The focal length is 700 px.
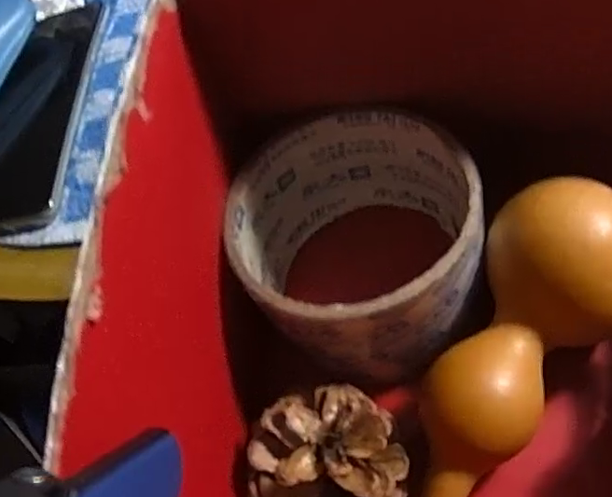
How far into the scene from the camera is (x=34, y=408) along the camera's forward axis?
764 mm

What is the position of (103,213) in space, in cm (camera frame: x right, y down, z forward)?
(-4.5, -0.8, 14.9)

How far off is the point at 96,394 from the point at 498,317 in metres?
0.130

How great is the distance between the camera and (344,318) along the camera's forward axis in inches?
7.87

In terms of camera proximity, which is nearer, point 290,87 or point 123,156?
point 123,156

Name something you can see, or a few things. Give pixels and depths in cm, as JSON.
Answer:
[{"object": "orange gourd", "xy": [542, 319], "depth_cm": 20.4}, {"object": "tape roll", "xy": [354, 245], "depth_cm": 27.5}, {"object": "red cardboard box", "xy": [132, 245], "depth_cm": 16.4}, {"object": "pine cone", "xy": [327, 460], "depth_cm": 19.5}]

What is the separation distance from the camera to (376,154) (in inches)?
9.90

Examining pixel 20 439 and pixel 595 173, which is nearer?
pixel 595 173

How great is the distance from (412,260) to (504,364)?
73mm

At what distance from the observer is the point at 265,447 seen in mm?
210

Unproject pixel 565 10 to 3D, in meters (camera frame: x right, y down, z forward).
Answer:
(0.074, -0.071, 0.185)

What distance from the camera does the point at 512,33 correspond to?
0.642ft

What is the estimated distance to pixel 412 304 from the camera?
0.200m

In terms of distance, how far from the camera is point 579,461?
21.3 centimetres

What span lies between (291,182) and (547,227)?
9.6cm

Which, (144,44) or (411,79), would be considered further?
(411,79)

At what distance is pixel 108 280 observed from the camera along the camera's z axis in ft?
0.493

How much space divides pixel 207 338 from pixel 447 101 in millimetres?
110
